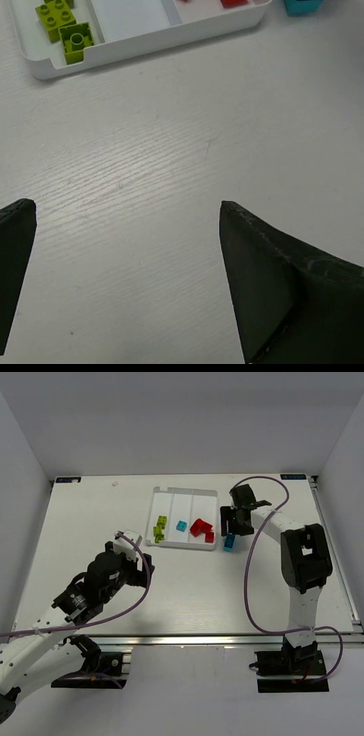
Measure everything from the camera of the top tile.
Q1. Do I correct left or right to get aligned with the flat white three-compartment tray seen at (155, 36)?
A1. From the hand's current position, the flat white three-compartment tray seen at (155, 36) is to the right.

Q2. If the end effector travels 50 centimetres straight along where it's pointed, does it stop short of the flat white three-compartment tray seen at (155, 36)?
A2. No.

